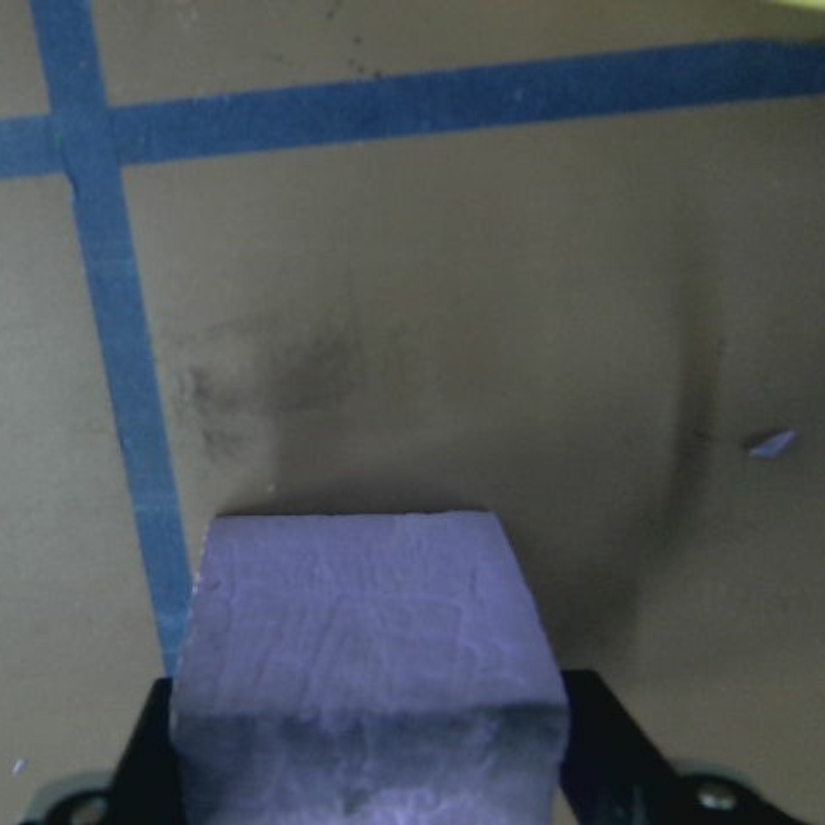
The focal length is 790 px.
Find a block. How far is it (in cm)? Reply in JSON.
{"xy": [365, 662], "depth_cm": 12.3}
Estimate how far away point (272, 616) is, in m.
0.135
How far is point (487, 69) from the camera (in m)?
0.135
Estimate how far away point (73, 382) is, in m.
0.160
